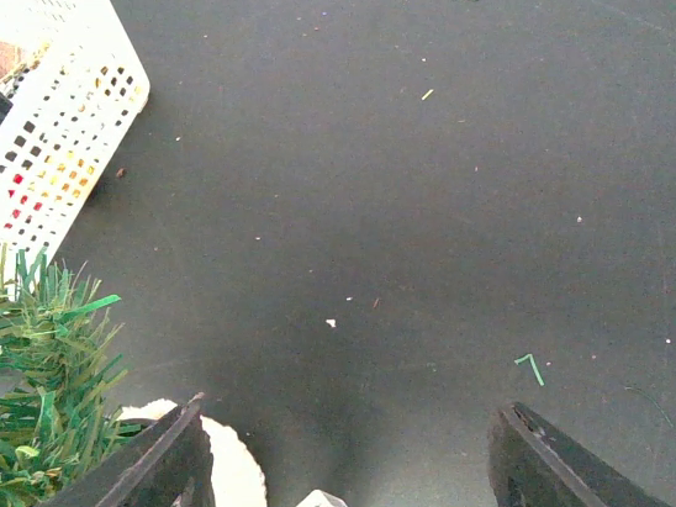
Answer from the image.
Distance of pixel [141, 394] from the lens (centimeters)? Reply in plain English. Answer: In this image, the depth of pixel [141, 394] is roughly 31.5 cm.
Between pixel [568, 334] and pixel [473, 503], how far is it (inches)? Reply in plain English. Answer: distance from pixel [473, 503] to pixel [568, 334] is roughly 3.9 in
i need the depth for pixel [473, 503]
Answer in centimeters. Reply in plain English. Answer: Pixel [473, 503] appears at a camera distance of 24.0 cm.
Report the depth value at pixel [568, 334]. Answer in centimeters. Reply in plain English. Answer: The range from the camera to pixel [568, 334] is 25.2 cm.
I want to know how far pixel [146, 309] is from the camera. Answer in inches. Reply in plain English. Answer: In camera coordinates, pixel [146, 309] has a depth of 13.2 in.
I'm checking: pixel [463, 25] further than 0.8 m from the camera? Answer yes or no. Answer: No.
